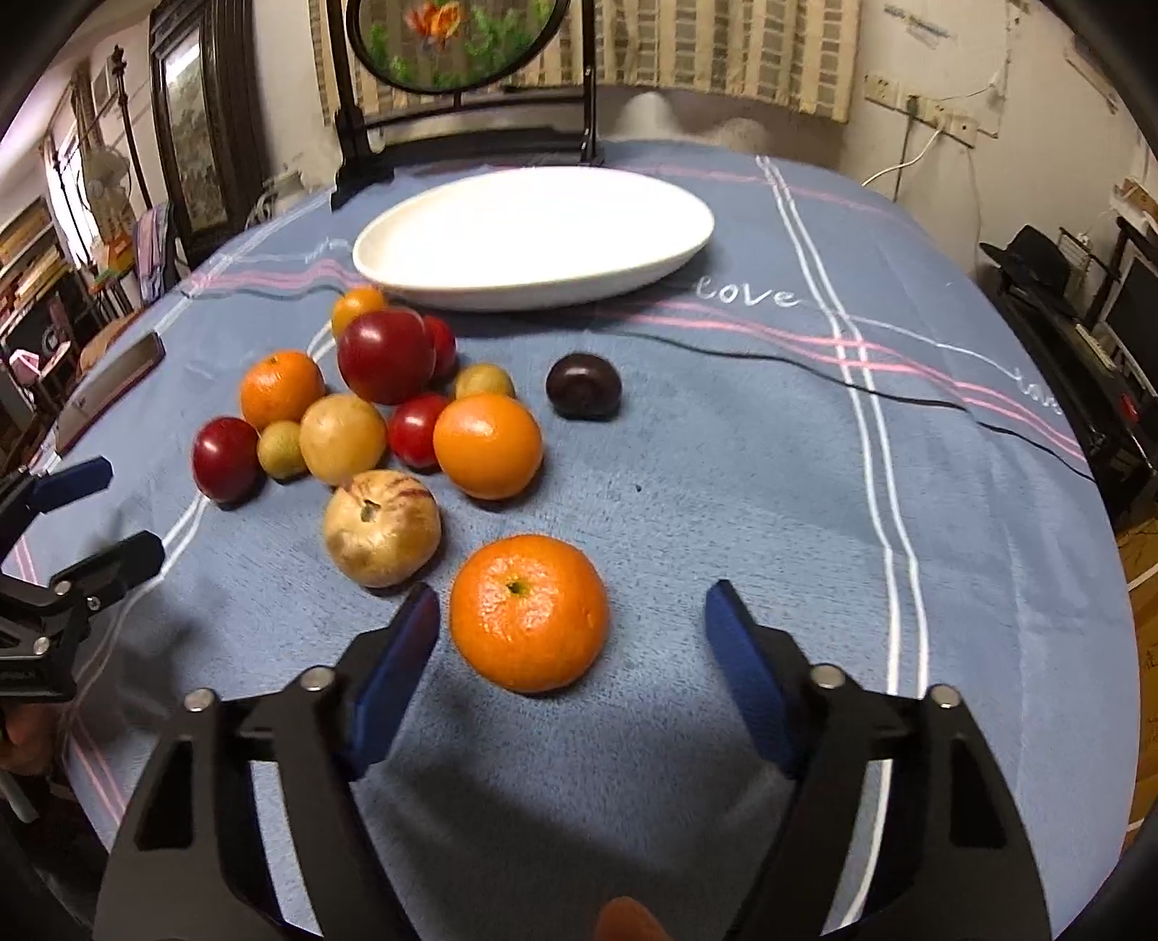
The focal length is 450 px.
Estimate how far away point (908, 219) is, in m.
0.38
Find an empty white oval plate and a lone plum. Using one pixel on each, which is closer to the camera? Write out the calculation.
Empty white oval plate: at (536, 232), depth ≈ 30.8 cm
Lone plum: at (583, 386), depth ≈ 17.6 cm
Comparison: 17.6 < 30.8
Closer: lone plum
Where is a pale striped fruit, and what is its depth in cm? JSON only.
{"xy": [382, 527], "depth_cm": 12.8}
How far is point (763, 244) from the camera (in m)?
0.29
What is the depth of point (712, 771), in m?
0.10
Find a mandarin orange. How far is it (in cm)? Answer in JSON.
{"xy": [529, 612], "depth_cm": 10.4}
